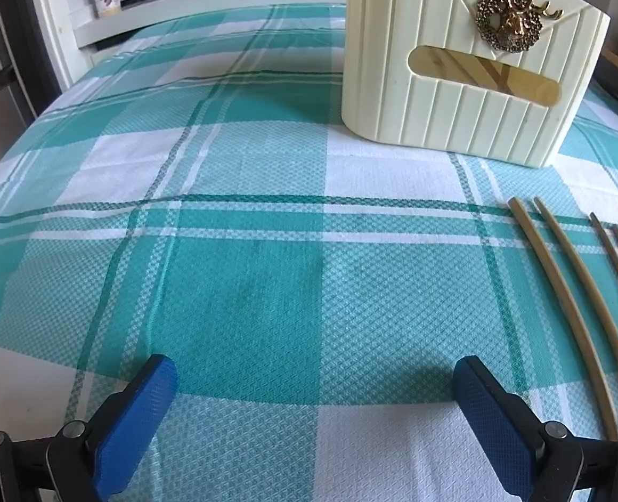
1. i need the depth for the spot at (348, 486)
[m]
0.084 meters
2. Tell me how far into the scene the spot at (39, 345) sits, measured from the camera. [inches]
4.3 inches
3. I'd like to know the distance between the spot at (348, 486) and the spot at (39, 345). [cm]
14.4 centimeters
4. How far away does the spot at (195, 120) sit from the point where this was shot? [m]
0.216 meters
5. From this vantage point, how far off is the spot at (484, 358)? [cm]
10.8 centimeters
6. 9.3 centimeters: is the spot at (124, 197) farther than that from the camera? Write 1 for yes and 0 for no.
1
